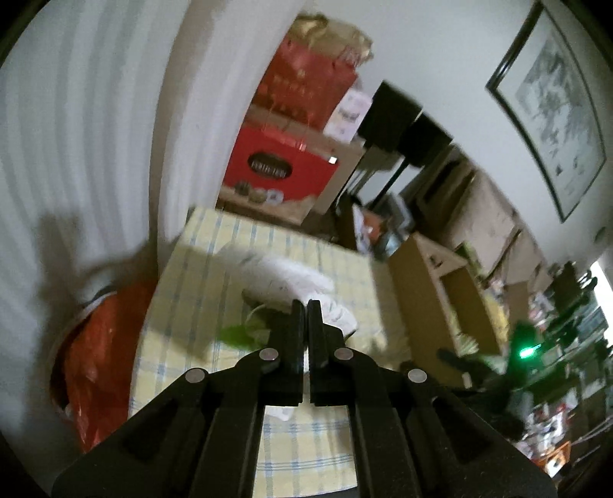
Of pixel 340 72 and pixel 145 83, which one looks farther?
pixel 340 72

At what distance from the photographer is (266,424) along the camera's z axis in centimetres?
19.7

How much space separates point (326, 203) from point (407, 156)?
430mm

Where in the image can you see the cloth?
(295, 278)

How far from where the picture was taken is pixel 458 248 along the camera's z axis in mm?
722

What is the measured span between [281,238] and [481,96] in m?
1.219

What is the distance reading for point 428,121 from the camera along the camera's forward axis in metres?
0.756

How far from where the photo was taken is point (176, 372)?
0.637 ft

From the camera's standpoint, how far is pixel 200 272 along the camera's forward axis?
285 millimetres

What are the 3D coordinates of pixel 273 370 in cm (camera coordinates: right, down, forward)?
(-1.1, 4.3, 7.4)

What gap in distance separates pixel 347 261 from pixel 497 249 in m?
1.156

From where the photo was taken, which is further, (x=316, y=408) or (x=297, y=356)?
(x=316, y=408)

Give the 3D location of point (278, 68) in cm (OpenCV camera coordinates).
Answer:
(-6.5, -44.7, 46.8)

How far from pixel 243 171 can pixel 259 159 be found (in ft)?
0.190

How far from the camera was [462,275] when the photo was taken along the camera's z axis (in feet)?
1.658

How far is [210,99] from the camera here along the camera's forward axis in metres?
0.198

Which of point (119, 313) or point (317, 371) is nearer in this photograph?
point (317, 371)

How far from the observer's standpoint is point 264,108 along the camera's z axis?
1.790ft
